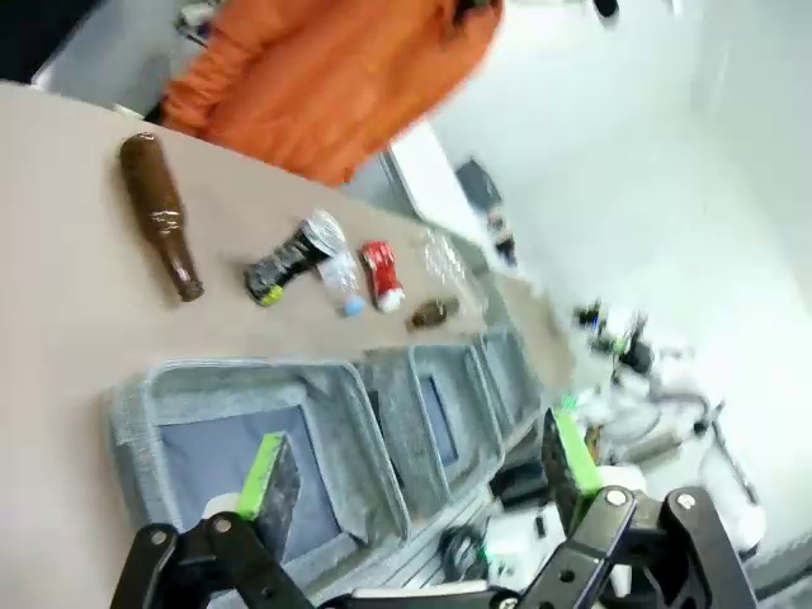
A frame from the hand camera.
1 inch of clearance, enough for the red can near (381,273)?
No.
Give me the direct distance from the black can near (281,264) to the red can near (381,273). Report lengths in inches. Round it.
12 inches.
Which lies at a shorter distance from the camera: the red can near (381,273) or the black can near (281,264)?
The black can.
Tell me the actual length of the red can near (381,273). Report lengths in inches. Round it.
5 inches.
